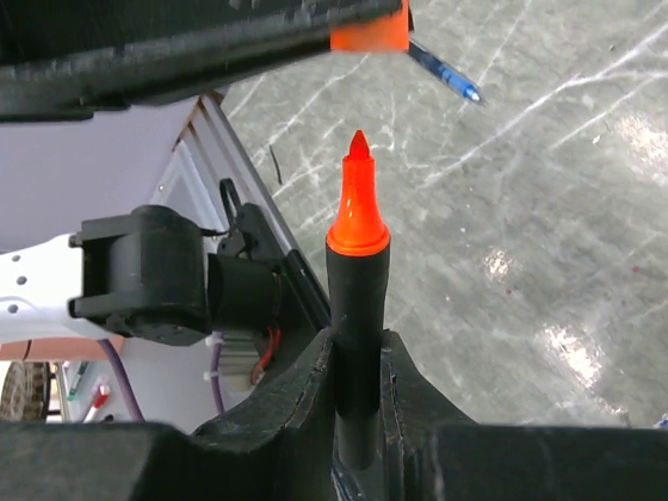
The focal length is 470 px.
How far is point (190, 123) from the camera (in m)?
0.58
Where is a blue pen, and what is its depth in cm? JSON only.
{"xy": [444, 72], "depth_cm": 31.5}
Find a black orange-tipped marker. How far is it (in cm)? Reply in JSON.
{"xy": [357, 255], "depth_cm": 11.5}
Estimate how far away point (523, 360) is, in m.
0.26
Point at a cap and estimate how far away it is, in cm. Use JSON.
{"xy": [369, 29], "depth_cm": 9.5}
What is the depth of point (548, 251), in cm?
25.9
